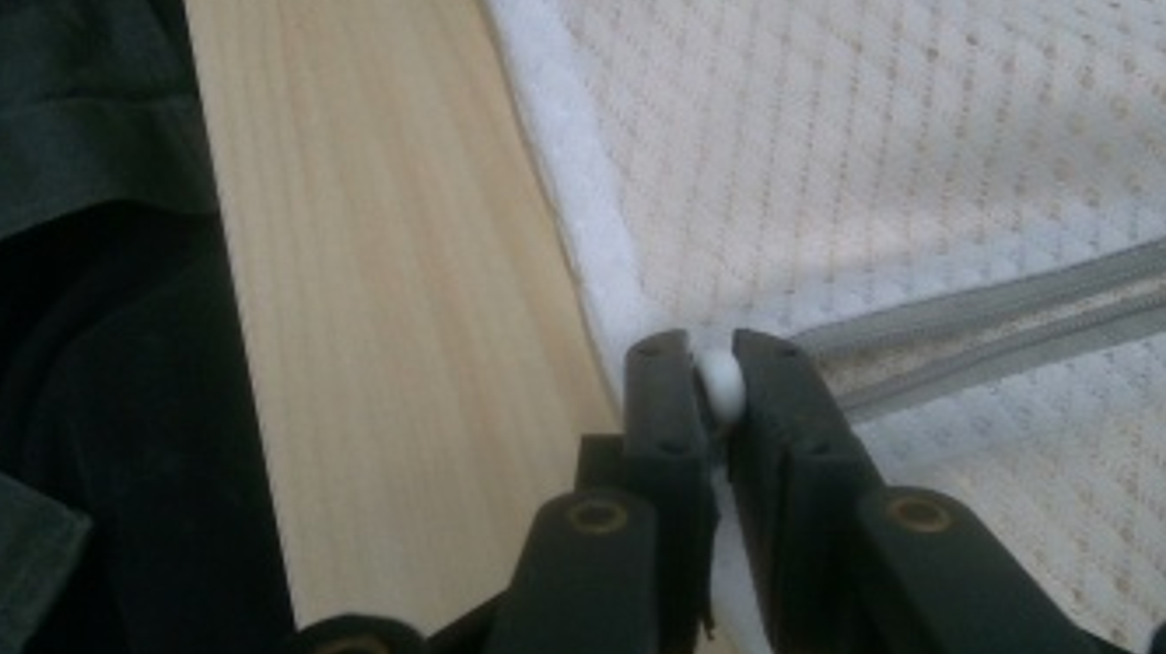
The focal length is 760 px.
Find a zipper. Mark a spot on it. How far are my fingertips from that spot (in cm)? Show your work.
Where the fingertips would meet: pixel (699, 383), depth: about 11.2 cm
Zipper: pixel (915, 351), depth: about 12.3 cm
Ahead = object depth - fingertip depth = 12.3 - 11.2 = 1.1 cm
Right of the fingertips: about 3.6 cm
Down from the fingertips: about -0.4 cm
Distance = sqrt(ahead^2 + right^2 + down^2) = sqrt(1.1^2 + 3.6^2 + (-0.4)^2) = 3.8 cm
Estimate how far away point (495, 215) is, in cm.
13.9
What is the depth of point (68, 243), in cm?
19.3
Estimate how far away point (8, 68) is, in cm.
20.0
